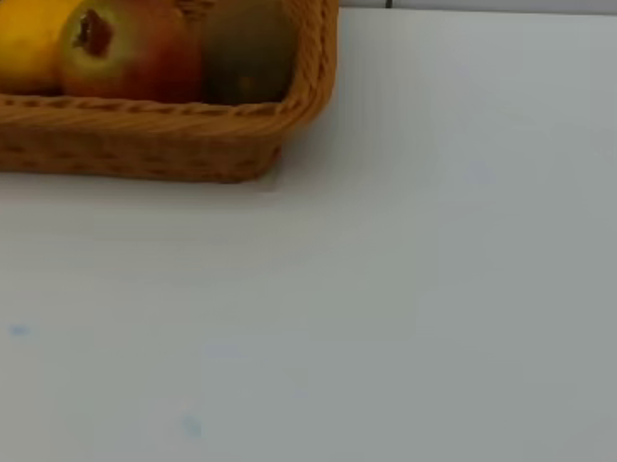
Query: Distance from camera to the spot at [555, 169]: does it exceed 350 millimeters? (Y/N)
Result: Y.
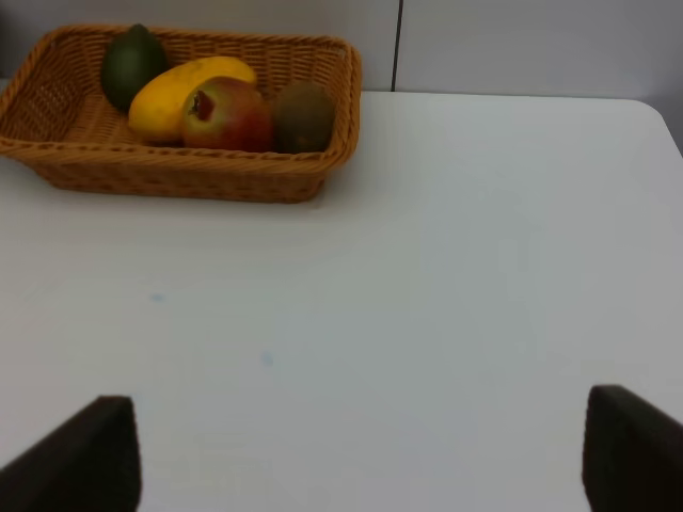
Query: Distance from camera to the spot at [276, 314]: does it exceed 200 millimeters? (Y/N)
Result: Y.
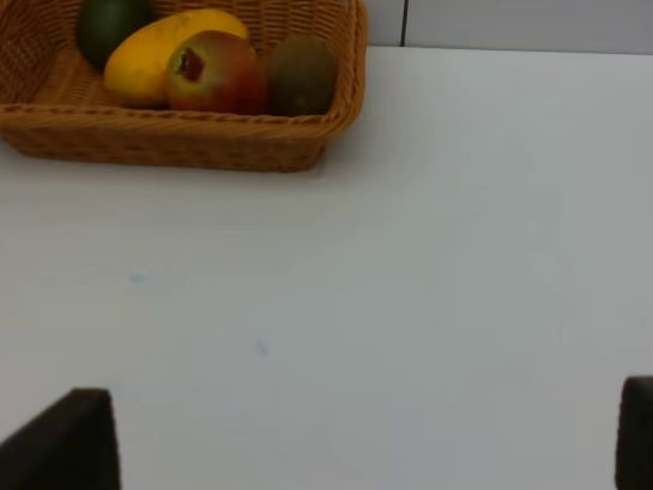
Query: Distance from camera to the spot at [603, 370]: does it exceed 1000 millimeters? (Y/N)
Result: N.
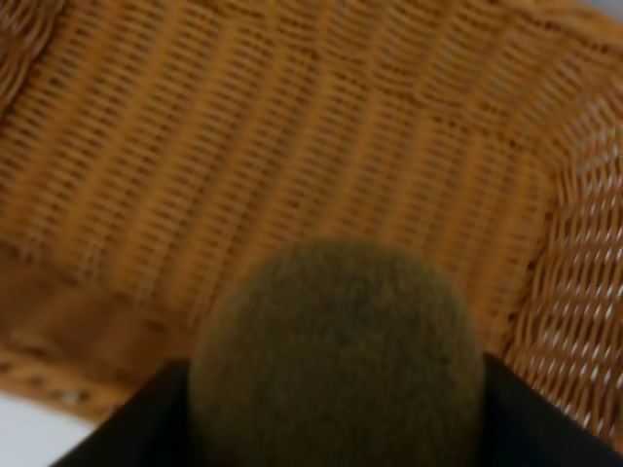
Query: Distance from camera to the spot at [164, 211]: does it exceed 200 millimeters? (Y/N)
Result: Y.
